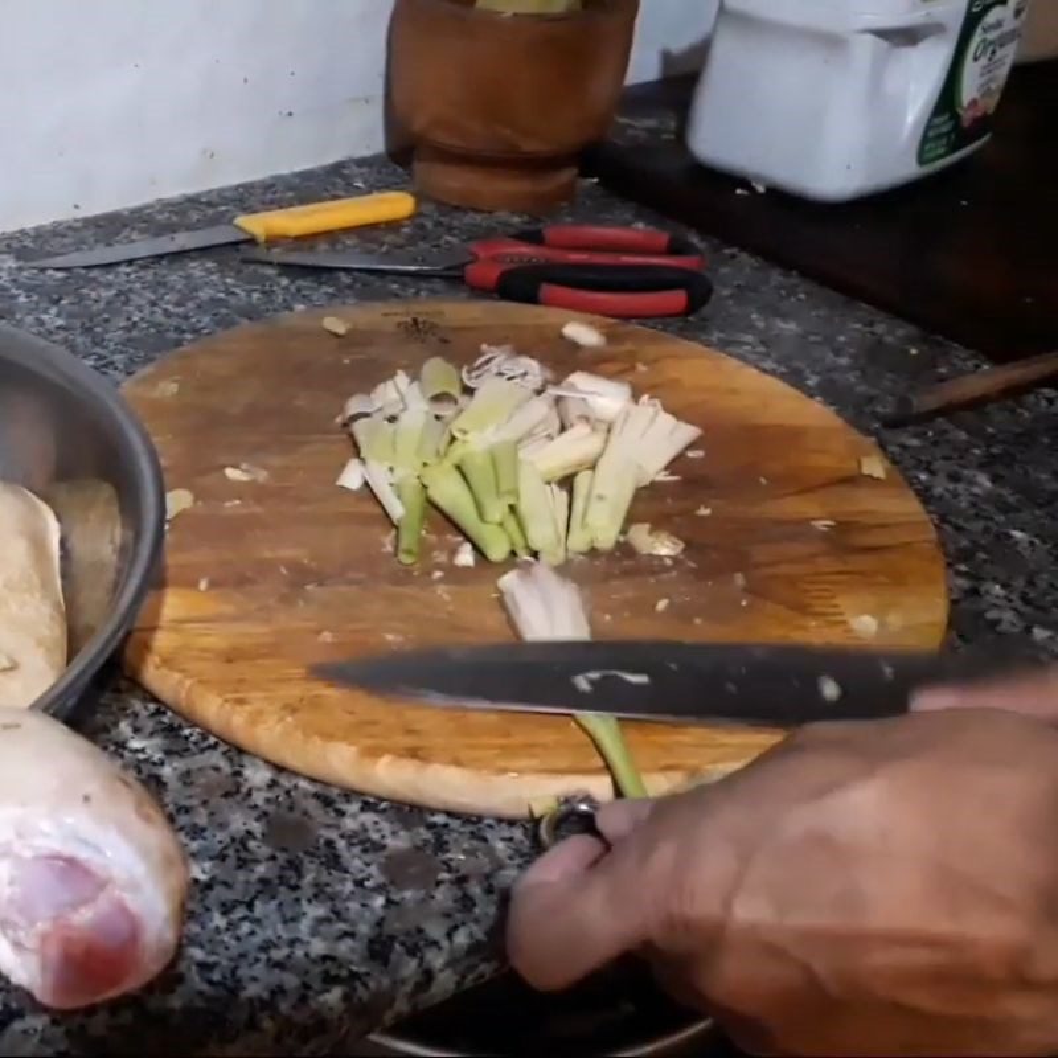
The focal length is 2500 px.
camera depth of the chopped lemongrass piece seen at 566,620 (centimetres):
84
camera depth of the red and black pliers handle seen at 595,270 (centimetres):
107
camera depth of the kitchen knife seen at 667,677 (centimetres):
81
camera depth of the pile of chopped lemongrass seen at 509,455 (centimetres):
92
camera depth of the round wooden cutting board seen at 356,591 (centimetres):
86
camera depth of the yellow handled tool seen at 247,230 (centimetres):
111
